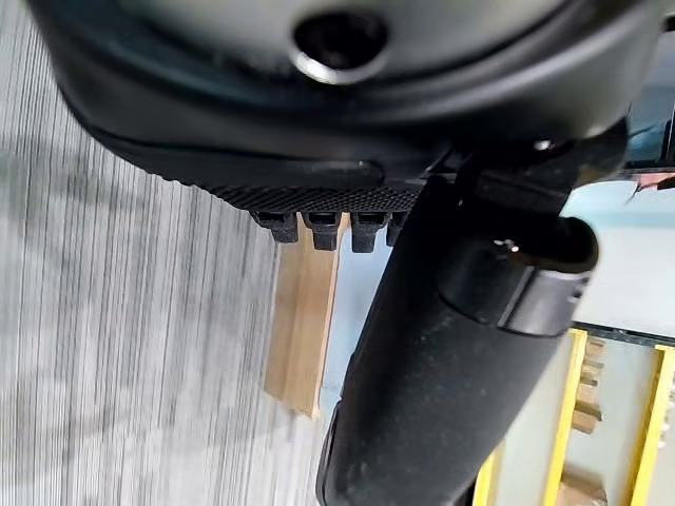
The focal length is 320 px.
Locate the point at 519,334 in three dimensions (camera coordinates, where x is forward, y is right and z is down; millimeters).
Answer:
(67, 35, 14)

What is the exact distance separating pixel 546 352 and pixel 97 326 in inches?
26.99

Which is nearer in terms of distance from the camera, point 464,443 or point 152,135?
point 152,135

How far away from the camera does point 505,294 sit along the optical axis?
6.4 cm

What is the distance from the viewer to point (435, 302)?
0.230 feet

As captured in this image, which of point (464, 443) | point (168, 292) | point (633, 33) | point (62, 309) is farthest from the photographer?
point (168, 292)

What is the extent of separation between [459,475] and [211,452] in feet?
2.79

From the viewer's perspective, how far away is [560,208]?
0.06 meters

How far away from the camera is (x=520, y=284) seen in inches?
2.44

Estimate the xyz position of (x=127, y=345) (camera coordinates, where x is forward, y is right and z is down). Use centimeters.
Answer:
(59.2, -41.5, 14.4)

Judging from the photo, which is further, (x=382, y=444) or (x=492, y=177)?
(x=382, y=444)

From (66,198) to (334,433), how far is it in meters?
0.61

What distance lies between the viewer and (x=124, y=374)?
1.959 feet

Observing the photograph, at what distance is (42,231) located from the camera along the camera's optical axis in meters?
0.48

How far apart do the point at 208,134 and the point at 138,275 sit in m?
0.65

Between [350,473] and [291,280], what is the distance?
755 millimetres

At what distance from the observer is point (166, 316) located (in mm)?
638

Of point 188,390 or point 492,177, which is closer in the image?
point 492,177

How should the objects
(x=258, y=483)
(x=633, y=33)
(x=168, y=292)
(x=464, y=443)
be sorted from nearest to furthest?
(x=633, y=33) → (x=464, y=443) → (x=168, y=292) → (x=258, y=483)

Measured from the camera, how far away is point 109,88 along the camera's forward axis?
4.8 cm

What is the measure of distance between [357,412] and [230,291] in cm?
70.2

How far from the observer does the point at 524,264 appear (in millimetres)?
60

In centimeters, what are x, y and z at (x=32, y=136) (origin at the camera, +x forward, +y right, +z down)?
(45.5, -46.0, -18.8)
